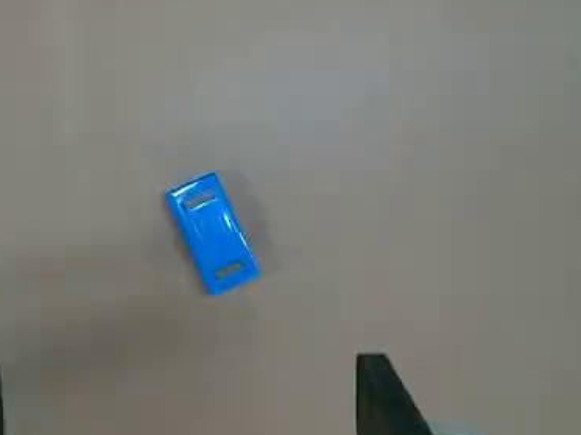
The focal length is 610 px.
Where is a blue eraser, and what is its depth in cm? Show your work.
Location: (200, 203)
Edge pixels: (190, 180), (236, 286)
Apparent span = sqrt((236 - 190)**2 + (286 - 180)**2) = 116 px
Actual span ~ 10.8 cm
Distance from the camera = focal length * actual span / apparent span = 610 * 10.8 / 116 = 56.8 cm
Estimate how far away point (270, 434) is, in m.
0.594
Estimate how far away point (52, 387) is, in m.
0.593
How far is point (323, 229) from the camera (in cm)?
59.9
